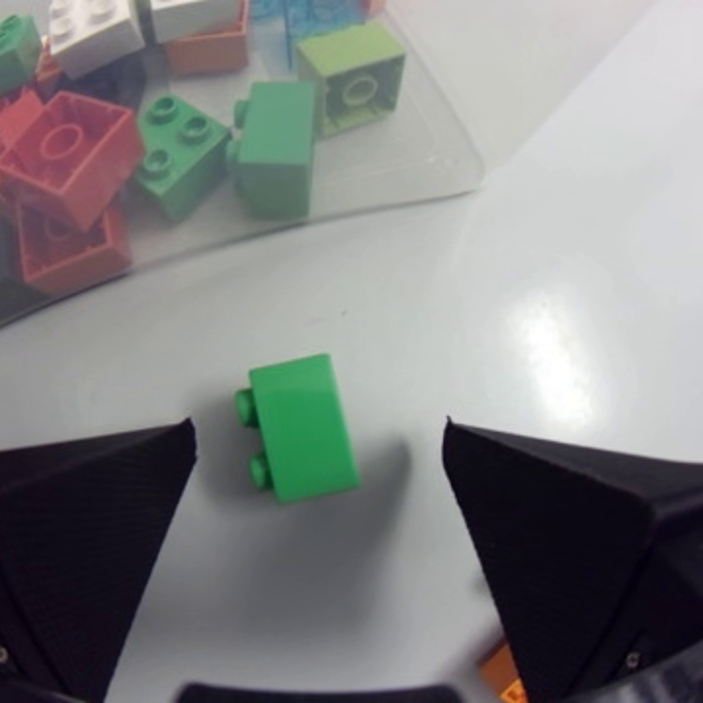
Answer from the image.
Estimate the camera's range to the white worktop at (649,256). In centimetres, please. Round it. The depth is 14 cm.
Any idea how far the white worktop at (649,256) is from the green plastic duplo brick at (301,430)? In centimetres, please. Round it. The distance is about 16 cm.
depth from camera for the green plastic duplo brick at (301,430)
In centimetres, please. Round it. The depth is 10 cm.
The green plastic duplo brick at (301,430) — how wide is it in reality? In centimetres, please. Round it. 2 cm or so.
